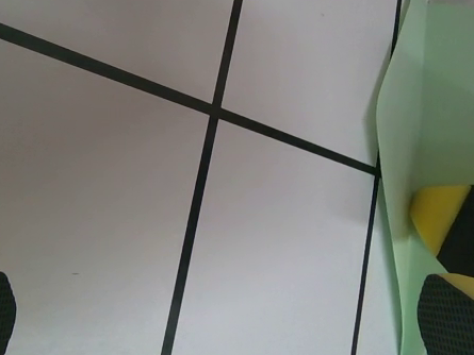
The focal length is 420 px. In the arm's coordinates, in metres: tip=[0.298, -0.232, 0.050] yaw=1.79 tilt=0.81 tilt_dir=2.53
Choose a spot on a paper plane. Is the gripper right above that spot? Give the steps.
Paper plane: at (468, 84)
Where the gripper would land: (131, 258)
Error right in the picture ≈ 0.193 m
Error up in the picture ≈ 0.071 m
Picture right, in the arm's axes = (cos(yaw), sin(yaw)) = (cos(1.79), sin(1.79)) = (-0.217, 0.976)
Picture up, in the arm's axes = (-sin(yaw), cos(yaw)) = (-0.976, -0.217)
Move = error right × picture right + error up × picture up = 0.193 × (-0.217, 0.976) + 0.071 × (-0.976, -0.217) = (-0.111, 0.173) m
Goal = tip + move = (0.298, -0.232) + (-0.111, 0.173) = (0.187, -0.059) m
Distance to move = √((-0.111)² + 0.173²) = 0.206 m
Lined up (within 0.02 m)? 0.206 ≥ 0.02, so no
